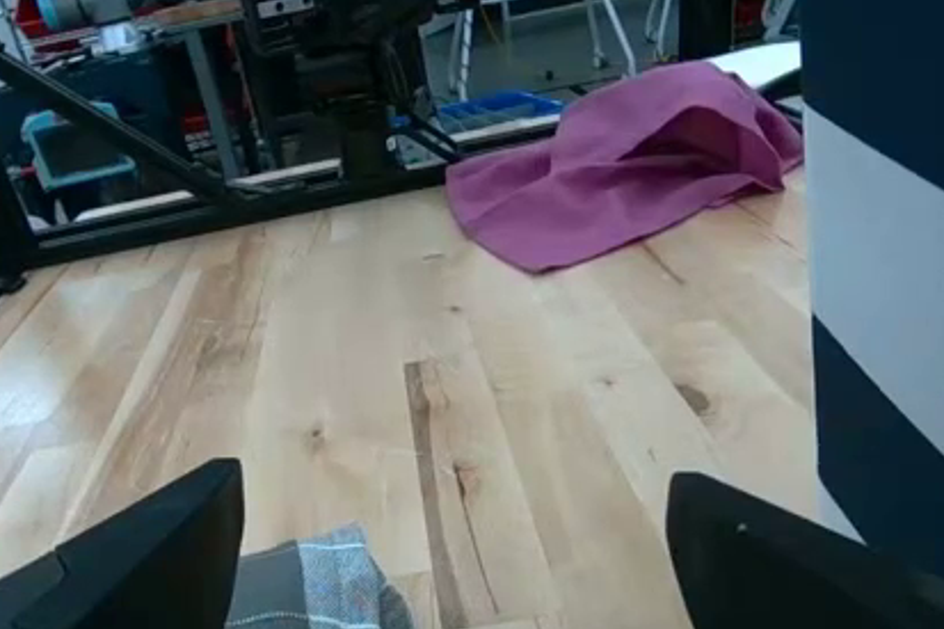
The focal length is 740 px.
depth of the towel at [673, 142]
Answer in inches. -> 19.1
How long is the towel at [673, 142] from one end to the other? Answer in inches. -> 9.1
